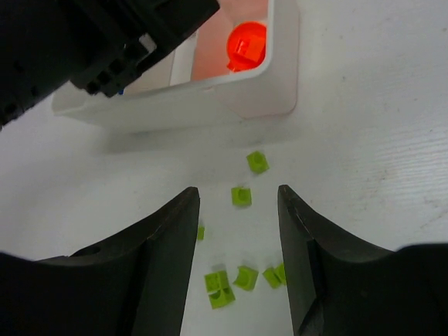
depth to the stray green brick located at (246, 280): 27 centimetres
